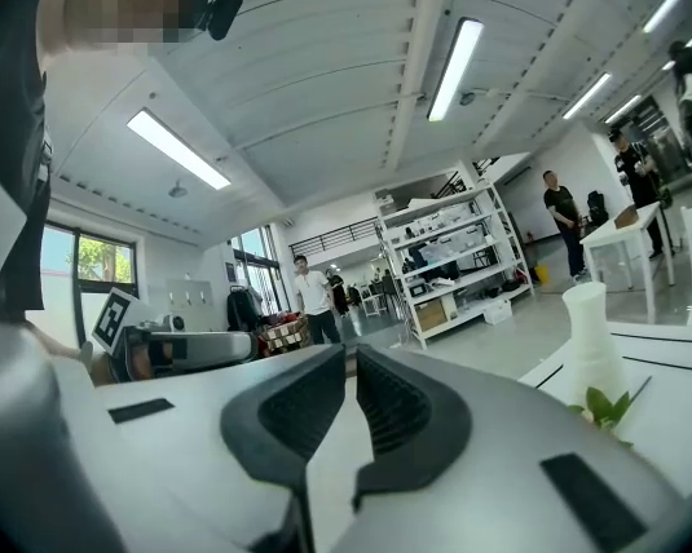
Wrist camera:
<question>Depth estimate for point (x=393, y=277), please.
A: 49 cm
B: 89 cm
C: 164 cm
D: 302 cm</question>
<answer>D</answer>
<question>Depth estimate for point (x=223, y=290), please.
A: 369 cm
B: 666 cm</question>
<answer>A</answer>
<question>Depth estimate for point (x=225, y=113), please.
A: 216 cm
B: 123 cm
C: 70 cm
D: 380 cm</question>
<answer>B</answer>
